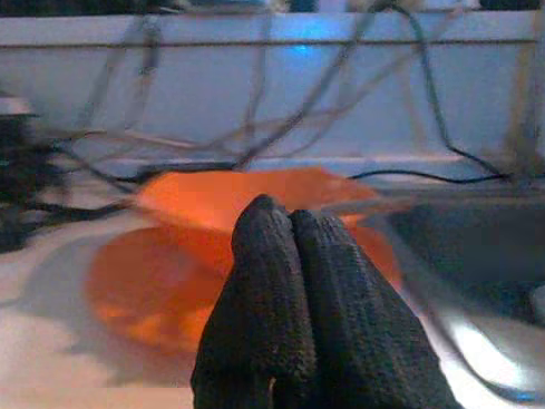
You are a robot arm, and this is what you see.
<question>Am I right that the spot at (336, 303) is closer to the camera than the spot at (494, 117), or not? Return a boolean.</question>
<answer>true</answer>
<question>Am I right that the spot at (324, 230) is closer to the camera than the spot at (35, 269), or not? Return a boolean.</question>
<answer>true</answer>
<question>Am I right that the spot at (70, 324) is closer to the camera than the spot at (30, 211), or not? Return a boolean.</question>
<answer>true</answer>
